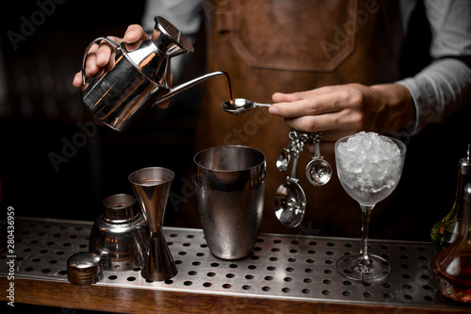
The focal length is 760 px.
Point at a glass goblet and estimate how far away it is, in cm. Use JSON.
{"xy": [367, 189], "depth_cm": 81.0}
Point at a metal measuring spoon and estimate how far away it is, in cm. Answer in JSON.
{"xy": [291, 189], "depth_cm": 89.5}
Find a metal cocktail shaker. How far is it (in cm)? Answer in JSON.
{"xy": [120, 234], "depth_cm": 86.4}
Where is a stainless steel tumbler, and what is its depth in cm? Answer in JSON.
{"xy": [230, 198], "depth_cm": 85.1}
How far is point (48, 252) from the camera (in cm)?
91.4
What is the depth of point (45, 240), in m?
0.942
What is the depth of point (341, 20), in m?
1.176
